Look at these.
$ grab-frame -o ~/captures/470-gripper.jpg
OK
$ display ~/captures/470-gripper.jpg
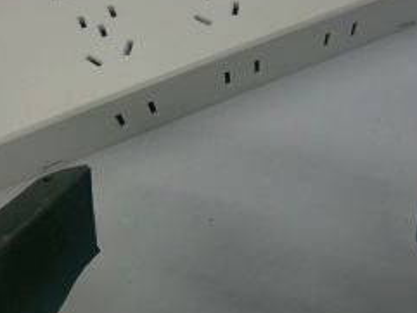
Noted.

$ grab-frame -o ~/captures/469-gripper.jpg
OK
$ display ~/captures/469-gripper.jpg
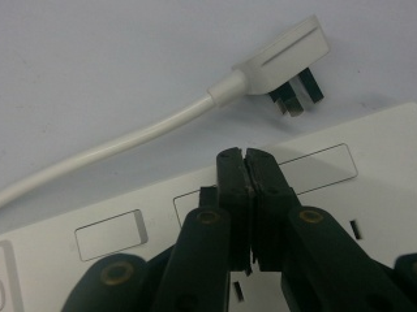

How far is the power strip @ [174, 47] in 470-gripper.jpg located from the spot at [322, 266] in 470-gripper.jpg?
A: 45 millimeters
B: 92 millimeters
B
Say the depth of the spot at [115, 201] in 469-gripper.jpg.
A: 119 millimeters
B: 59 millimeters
A
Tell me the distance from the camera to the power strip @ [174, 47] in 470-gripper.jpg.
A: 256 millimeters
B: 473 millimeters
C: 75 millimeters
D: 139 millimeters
D
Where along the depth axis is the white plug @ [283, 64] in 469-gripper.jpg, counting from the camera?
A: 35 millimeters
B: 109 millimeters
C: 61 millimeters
B
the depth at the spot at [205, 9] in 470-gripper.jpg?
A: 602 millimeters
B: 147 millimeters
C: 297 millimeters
B
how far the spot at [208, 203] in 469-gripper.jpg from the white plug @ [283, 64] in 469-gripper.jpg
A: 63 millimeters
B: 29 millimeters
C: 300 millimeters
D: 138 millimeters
A
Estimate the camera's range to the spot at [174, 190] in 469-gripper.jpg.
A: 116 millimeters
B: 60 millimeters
A
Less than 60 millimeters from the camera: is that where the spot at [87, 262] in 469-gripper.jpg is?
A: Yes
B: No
B
